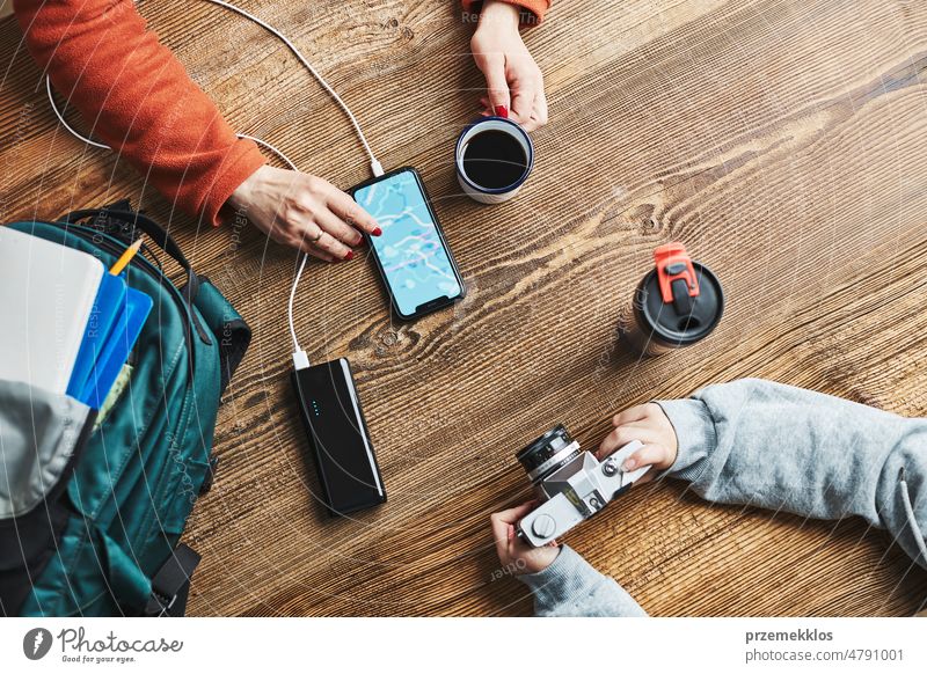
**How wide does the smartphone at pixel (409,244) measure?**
7.4 cm

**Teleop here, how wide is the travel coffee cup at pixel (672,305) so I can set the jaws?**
9.5 cm

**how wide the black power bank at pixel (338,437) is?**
5.8 cm

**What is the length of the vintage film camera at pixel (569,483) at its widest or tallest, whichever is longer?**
12.5 cm

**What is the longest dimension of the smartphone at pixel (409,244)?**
14.6 cm

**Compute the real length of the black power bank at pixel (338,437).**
14.8 cm

